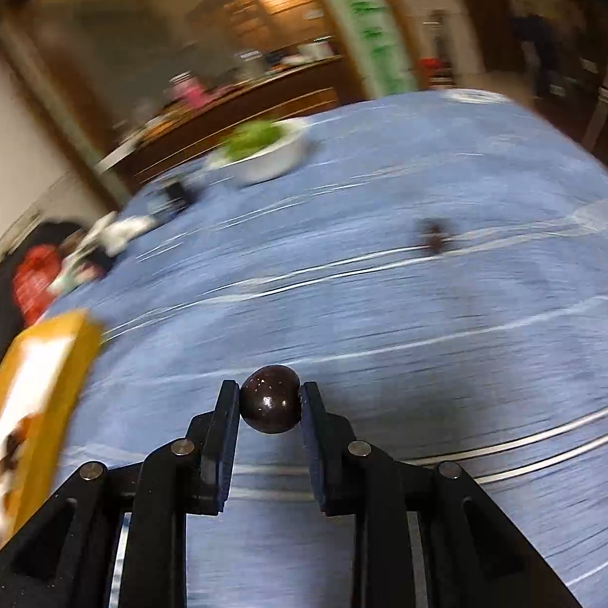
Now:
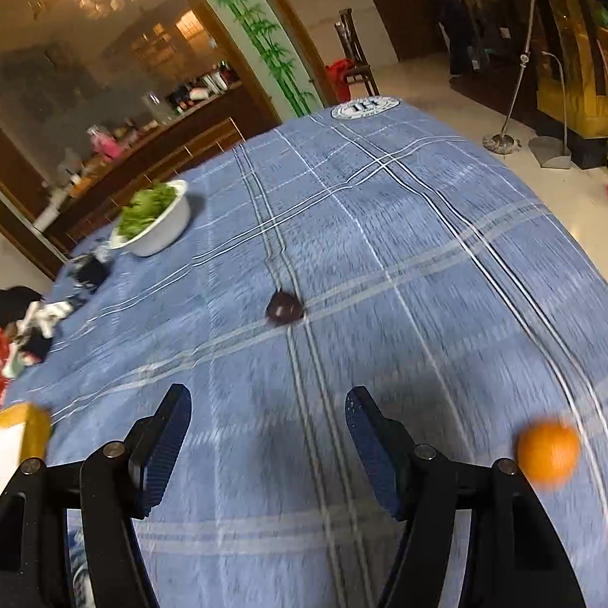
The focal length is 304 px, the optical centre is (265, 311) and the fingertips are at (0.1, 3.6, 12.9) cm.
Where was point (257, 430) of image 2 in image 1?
[402, 353]
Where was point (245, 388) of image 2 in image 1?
[386, 312]
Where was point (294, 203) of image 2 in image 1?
[422, 156]
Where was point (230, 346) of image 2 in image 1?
[366, 269]
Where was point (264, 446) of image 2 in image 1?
[411, 372]
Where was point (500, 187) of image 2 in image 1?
[605, 184]
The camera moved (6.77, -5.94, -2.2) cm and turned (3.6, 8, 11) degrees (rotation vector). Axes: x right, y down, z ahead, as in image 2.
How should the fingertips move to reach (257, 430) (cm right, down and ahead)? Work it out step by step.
In image 1: (402, 353)
Lens distortion: too large to triangulate
Depth by eye ≈ 19.6 cm
Right of the camera ≈ -0.5 cm
Down from the camera ≈ 8.1 cm
Offset = (right, down, depth) − fingertips = (-0.5, 8.1, 19.6) − (0.1, 3.6, 12.9) = (-0.6, 4.5, 6.7) cm
Would the fingertips close on that exact spot? no
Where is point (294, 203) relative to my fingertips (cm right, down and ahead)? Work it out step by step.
In image 1: (422, 156)
Lens distortion: too large to triangulate
Depth by eye ≈ 33.4 cm
Right of the camera ≈ 3.3 cm
Down from the camera ≈ -12.5 cm
Offset = (right, down, depth) − fingertips = (3.3, -12.5, 33.4) − (0.1, 3.6, 12.9) = (3.2, -16.1, 20.5) cm
Would the fingertips close on that exact spot? no
